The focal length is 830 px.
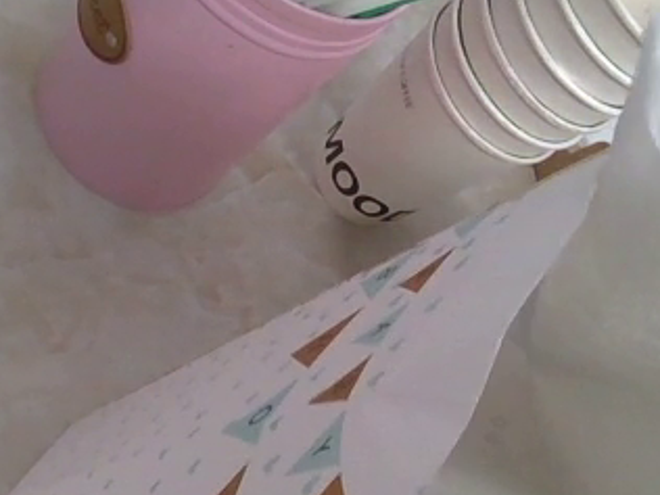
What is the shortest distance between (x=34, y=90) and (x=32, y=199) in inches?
2.26

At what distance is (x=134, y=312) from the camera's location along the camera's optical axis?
378mm

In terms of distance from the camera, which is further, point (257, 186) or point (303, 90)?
point (257, 186)

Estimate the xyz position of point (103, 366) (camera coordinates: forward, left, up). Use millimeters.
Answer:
(358, 102, -53)

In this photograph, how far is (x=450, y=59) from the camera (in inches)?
15.00

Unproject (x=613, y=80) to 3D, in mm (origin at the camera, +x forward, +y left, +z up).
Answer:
(350, -108, 63)

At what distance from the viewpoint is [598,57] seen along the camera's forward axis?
0.339m

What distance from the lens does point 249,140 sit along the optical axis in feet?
1.211

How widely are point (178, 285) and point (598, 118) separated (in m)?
0.198

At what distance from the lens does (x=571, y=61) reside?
347 mm

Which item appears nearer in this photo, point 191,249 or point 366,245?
point 191,249

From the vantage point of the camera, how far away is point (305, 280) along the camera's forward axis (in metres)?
0.446

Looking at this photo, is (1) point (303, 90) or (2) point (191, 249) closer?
(1) point (303, 90)

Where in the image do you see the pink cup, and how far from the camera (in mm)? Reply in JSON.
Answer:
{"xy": [189, 76], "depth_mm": 317}

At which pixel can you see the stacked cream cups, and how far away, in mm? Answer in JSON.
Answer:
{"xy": [523, 55], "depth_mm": 355}

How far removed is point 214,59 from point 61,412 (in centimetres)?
16.0

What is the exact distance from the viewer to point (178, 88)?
1.061 ft

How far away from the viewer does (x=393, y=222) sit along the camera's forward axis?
0.499 metres

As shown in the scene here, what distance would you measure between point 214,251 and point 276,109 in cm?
10.1
